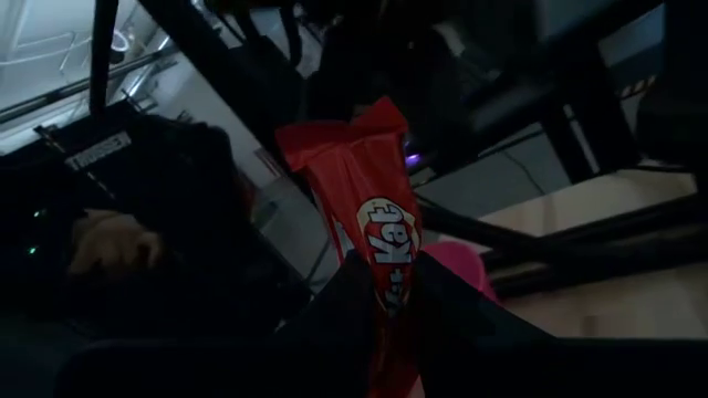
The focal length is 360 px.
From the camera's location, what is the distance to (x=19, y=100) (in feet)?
12.018

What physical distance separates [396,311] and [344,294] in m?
0.021

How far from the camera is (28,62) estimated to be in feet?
11.653

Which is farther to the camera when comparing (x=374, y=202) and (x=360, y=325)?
(x=374, y=202)

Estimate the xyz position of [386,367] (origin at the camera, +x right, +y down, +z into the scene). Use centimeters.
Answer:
(0.7, 4.1, 8.7)

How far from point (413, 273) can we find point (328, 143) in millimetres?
41

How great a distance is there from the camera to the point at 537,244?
0.393 m

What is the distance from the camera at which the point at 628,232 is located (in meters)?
0.394

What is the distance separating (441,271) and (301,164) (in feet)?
0.153

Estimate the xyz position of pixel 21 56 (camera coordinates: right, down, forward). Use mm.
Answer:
(-3236, -1396, 3443)

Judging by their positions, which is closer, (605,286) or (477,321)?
(477,321)

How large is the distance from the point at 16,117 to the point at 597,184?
5009 mm

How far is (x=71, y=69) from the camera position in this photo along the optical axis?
13.323 feet

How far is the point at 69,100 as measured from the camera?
398.9 centimetres

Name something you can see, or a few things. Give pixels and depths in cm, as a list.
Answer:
- bar (354,166): 9.4 cm

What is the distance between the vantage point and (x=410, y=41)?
162 millimetres

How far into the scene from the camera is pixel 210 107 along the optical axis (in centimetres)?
408.8

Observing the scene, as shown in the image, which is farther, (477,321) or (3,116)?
(3,116)
